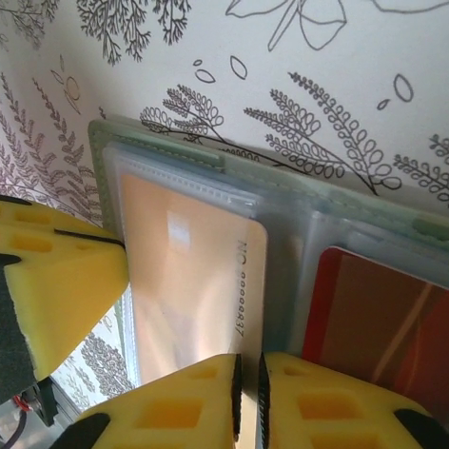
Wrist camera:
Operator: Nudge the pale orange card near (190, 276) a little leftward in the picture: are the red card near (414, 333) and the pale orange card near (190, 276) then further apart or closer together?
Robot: further apart
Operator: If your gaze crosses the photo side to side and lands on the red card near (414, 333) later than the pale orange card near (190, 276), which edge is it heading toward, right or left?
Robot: right
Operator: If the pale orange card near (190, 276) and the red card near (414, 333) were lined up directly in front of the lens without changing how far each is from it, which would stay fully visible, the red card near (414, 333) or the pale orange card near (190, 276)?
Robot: the red card
